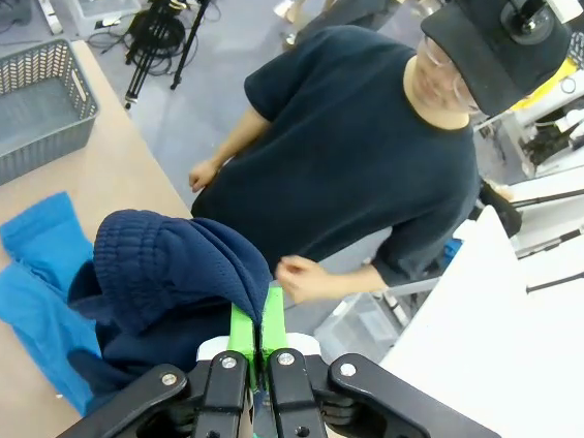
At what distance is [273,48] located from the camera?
2472 mm

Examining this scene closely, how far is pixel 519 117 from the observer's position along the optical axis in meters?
5.086

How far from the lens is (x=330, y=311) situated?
2025mm

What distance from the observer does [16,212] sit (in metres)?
0.579

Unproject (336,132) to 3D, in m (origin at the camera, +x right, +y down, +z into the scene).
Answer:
(0.080, -0.153, 0.654)

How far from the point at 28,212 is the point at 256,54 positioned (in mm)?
2097

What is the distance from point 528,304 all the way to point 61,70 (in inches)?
80.42

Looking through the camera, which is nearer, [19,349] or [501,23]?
[501,23]

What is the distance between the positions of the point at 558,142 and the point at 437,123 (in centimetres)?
530.5

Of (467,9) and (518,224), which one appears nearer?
(467,9)

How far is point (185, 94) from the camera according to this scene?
1.933 metres

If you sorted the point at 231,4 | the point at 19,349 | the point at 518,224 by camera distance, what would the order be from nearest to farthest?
the point at 19,349
the point at 231,4
the point at 518,224

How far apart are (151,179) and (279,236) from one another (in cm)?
30.5

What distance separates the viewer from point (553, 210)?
9.636 ft

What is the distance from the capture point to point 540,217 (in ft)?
9.951

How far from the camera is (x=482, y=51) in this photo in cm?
35.1

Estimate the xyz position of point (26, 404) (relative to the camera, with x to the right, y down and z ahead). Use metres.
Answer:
(-0.463, 0.328, 0.483)

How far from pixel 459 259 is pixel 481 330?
287 millimetres

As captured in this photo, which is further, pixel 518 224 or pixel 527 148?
pixel 527 148

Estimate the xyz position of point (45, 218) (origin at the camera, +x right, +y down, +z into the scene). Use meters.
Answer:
(-0.464, -0.001, 0.605)

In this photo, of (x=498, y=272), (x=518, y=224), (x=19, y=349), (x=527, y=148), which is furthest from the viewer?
(x=527, y=148)

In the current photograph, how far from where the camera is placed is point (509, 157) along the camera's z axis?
4388 millimetres

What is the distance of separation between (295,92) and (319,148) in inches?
5.60
